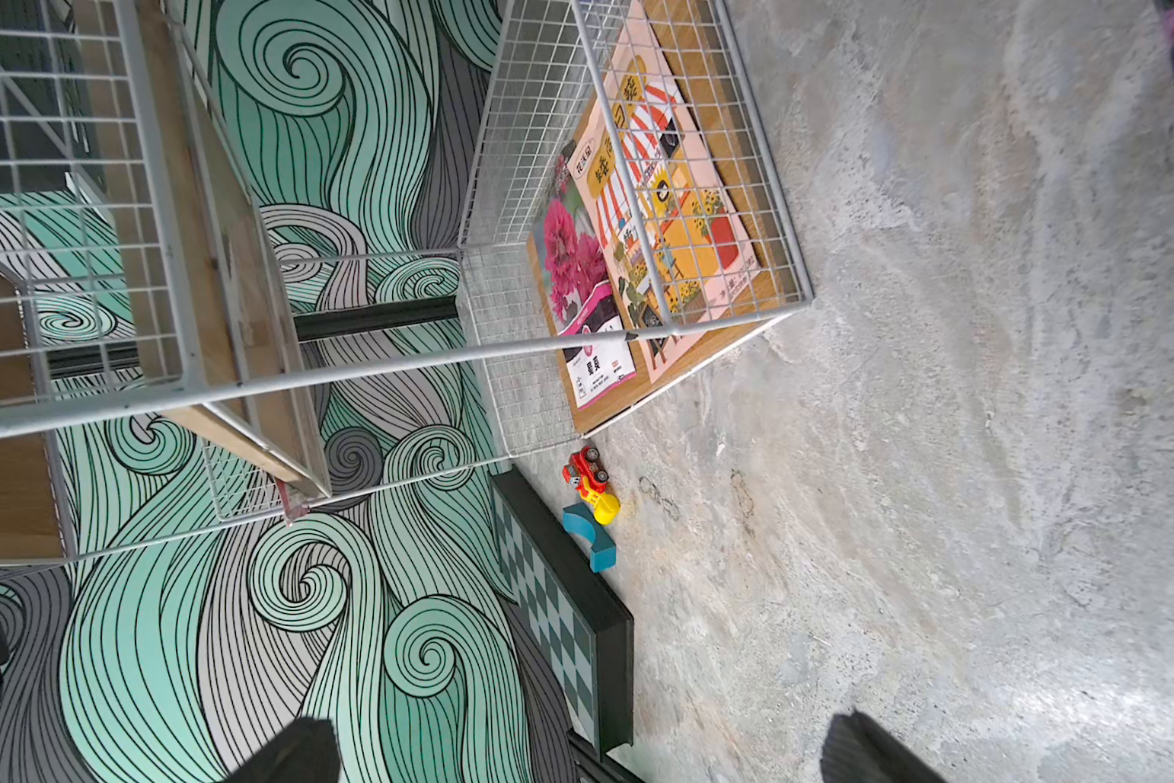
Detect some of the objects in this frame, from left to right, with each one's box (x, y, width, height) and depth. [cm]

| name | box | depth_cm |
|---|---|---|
| chessboard box | [490, 468, 143, 285] | 52.5 |
| red and yellow toy | [563, 445, 58, 81] | 48.7 |
| blue plastic block | [563, 502, 54, 71] | 53.6 |
| orange illustrated booklet | [567, 0, 192, 382] | 27.5 |

